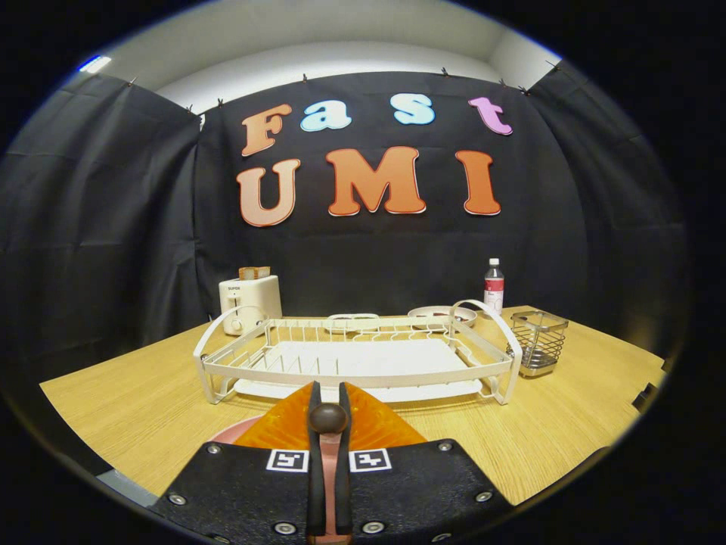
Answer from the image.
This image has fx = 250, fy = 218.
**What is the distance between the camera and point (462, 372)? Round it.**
about 24 cm

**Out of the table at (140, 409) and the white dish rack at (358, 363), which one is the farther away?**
the white dish rack

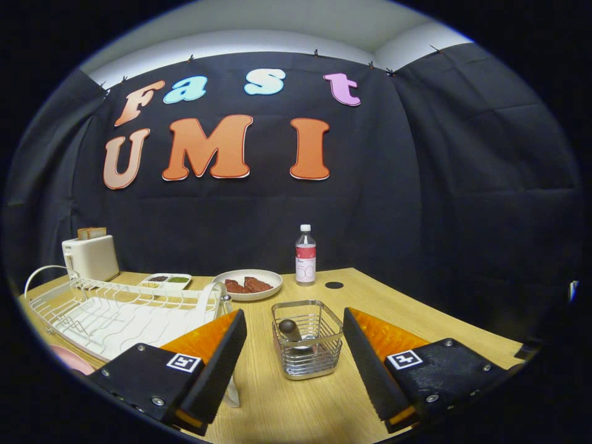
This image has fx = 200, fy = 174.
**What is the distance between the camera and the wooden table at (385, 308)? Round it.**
about 35 cm

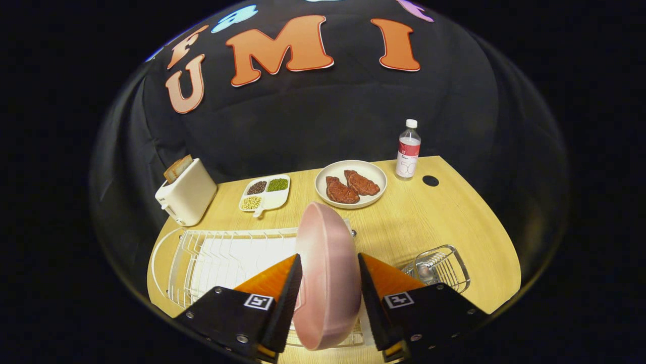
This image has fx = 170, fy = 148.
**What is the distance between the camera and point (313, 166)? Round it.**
about 63 cm

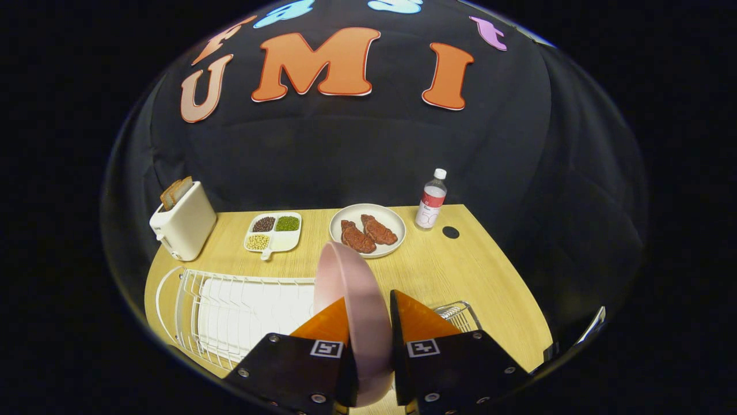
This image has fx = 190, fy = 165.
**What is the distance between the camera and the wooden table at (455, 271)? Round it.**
about 39 cm

